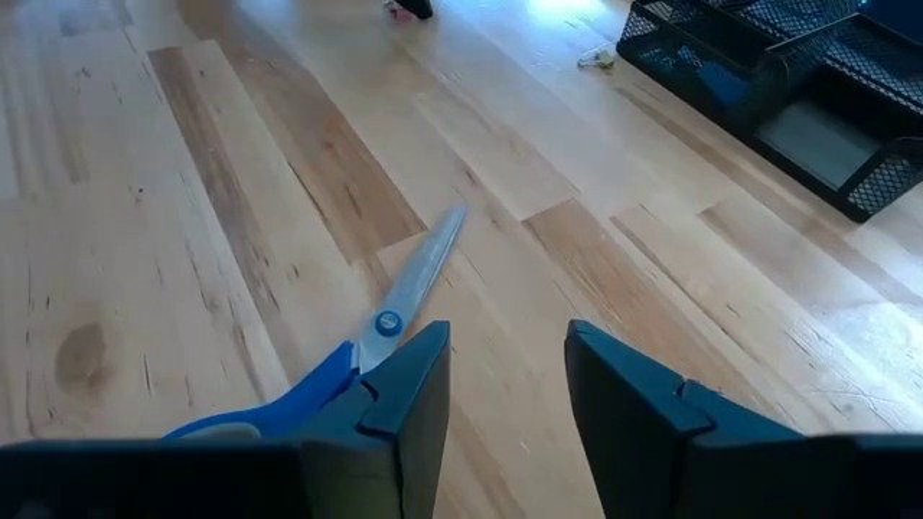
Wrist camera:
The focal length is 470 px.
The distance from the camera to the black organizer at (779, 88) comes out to 28 cm.
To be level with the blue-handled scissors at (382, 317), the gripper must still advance 8 cm.
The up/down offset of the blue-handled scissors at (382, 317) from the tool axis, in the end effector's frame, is 4 cm down.
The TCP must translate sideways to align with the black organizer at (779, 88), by 18 cm right.
